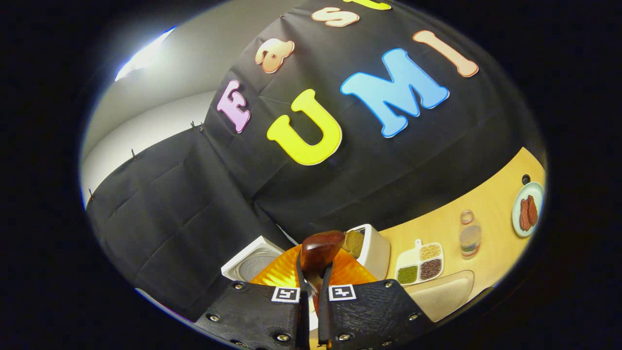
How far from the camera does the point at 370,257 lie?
369 millimetres

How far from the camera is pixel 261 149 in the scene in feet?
2.538

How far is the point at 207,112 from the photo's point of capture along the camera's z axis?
843 mm

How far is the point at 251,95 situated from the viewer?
66.4cm

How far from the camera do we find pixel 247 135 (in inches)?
30.64

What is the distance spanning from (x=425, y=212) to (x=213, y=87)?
9.303 feet

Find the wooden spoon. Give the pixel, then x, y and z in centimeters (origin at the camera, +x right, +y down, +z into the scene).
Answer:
[320,250], at (0.5, 5.1, 8.7)

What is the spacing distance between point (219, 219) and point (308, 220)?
60.1 cm

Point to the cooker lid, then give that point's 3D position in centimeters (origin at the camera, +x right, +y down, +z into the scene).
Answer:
(252, 265), at (-18.3, 30.1, 37.8)

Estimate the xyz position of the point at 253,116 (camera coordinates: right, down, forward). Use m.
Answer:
(-0.305, -0.356, 0.712)

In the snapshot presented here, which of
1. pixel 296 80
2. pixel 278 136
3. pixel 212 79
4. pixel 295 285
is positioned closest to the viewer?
pixel 295 285

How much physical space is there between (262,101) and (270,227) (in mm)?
797

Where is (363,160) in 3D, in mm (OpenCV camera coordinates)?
(202, -79, 600)

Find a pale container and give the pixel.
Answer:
[441,294]

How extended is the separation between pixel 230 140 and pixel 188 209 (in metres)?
0.662

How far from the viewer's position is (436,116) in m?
0.389

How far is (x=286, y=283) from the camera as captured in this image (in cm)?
7.5

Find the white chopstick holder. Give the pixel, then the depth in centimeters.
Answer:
(371, 247), 40.0 centimeters

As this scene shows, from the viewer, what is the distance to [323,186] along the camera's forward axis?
732 millimetres

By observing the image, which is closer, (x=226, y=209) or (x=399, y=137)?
(x=399, y=137)

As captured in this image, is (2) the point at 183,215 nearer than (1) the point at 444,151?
No
